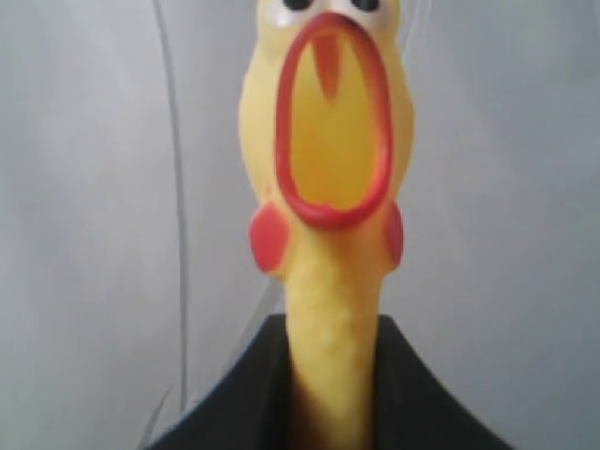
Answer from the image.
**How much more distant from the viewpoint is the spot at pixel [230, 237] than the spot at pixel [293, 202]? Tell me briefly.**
Depth-wise, the spot at pixel [230, 237] exceeds the spot at pixel [293, 202] by 311 millimeters.

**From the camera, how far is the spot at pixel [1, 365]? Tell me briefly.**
In camera coordinates, the spot at pixel [1, 365] has a depth of 379 millimeters.

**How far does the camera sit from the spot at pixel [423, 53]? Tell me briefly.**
In this image, the depth of the spot at pixel [423, 53] is roughly 442 millimeters.

